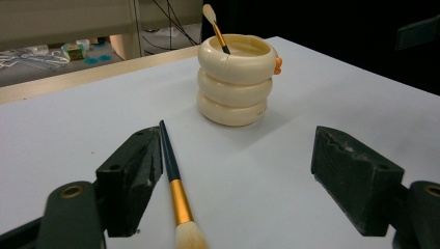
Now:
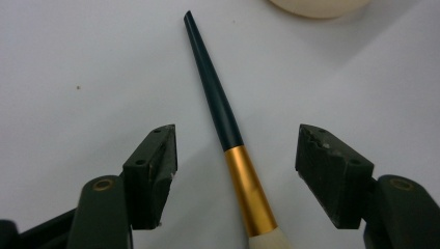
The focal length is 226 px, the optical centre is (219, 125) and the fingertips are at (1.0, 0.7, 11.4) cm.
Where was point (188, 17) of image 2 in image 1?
[161, 122]
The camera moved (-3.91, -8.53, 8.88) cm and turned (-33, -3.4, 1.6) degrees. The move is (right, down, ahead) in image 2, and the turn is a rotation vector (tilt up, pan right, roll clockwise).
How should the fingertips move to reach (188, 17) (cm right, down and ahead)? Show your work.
Same point in image 1: (161, 122)
Lens distortion: small
With the camera's turn undone = (161, 122) rotated by (33, 3.4, -1.6) degrees = (163, -23)
Disparity in y = -23 − 17 = -40 px
Pixels from centre = -23 − 125 = -148 px
Depth = (focal length × move down − pixels from centre × move ahead) ÷ disparity = (226 × (-8.53) − (-148) × 8.88) ÷ (-40) = (-1927.78 − (-1314.24)) ÷ (-40) = -613.54 ÷ (-40) = 15.3 cm
Right of the camera = (x − centre x) × depth ÷ focal length = (188 − 219) × 15.3 ÷ 226 = -2.1 cm
Down from the camera = (y − centre y) × depth ÷ focal length = (17 − 125) × 15.3 ÷ 226 = -7.3 cm
From the fingertips = (right, down, depth) − fingertips = (-2.1, -7.3, 15.3) − (1.0, 0.7, 11.4) = (-3.1, -8.0, 3.9) cm
Would closing now pinch that exact spot? no
